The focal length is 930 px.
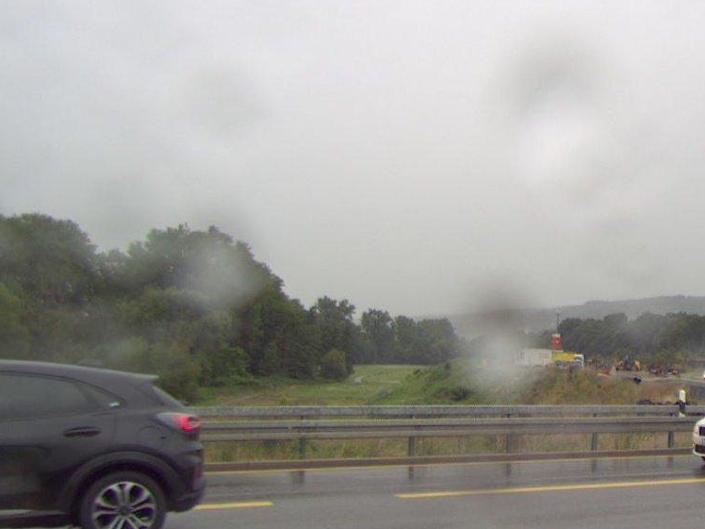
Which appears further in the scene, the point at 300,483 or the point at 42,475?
the point at 300,483

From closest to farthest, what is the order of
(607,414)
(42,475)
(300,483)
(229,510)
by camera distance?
(42,475)
(229,510)
(300,483)
(607,414)

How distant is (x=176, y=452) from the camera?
834 centimetres

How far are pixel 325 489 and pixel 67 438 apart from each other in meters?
8.55

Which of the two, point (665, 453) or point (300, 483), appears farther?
point (665, 453)

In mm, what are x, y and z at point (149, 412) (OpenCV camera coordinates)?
(-1647, 1210, 8263)

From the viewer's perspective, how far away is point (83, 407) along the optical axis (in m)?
8.29

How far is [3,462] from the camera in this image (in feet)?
25.8

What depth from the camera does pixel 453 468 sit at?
16.9 meters

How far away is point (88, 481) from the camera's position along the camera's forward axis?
8.08 m

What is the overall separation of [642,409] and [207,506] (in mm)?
12363

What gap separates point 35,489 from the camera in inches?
316

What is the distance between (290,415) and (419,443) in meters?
3.07

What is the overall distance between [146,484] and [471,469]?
32.3 ft

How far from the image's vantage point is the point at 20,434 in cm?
791

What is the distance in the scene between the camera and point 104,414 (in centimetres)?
819

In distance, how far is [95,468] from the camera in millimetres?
8118

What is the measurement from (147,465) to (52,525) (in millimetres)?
1332

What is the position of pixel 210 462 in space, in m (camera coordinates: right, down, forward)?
(-1.20, 1.68, 8.47)

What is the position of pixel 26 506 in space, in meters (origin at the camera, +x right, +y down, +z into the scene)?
(-2.49, 1.86, 7.87)

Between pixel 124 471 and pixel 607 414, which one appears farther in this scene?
pixel 607 414

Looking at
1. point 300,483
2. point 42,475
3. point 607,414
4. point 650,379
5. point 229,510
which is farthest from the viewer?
point 650,379

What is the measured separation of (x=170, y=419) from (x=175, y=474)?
0.46 meters
